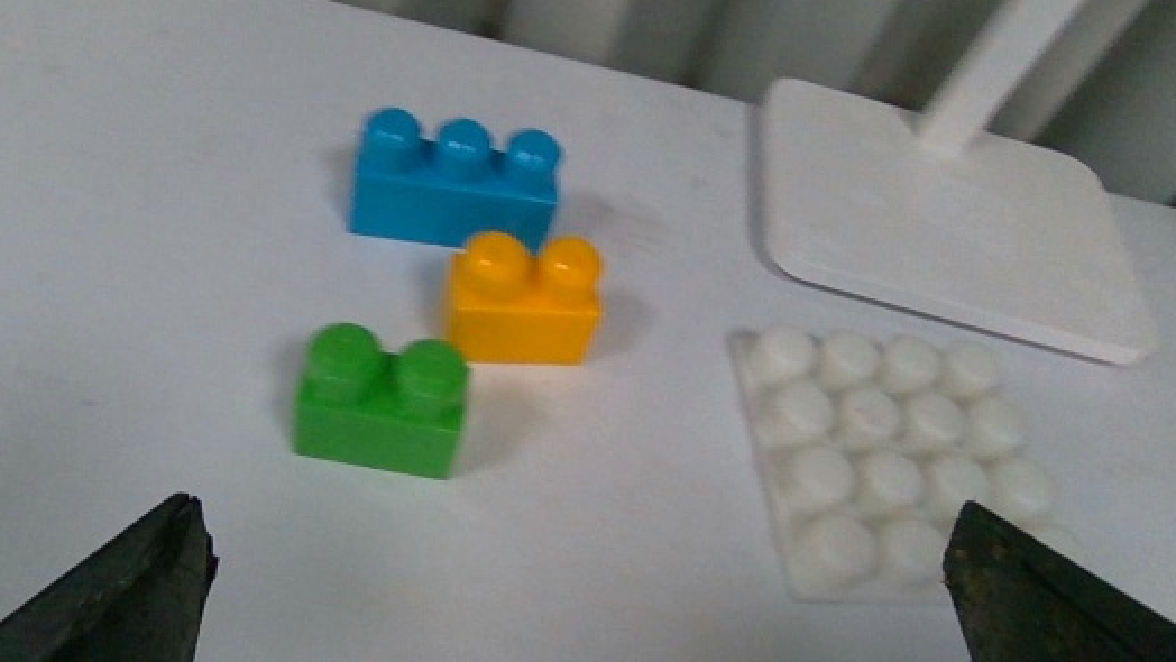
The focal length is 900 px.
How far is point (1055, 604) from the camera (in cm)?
8.1
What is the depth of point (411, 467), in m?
0.36
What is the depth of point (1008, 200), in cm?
54.1
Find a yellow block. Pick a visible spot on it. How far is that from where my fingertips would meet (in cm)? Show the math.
Where the fingertips would meet: at (576, 528), depth ≈ 10.2 cm
Yellow block: at (519, 308), depth ≈ 37.4 cm
Forward = object depth - fingertip depth = 37.4 - 10.2 = 27.2 cm
Right of the fingertips ≈ 0.4 cm
Down from the fingertips ≈ -4.2 cm
Total distance = √(forward² + right² + down²) = √(27.2² + 0.4² + (-4.2)²) = 27.5 cm
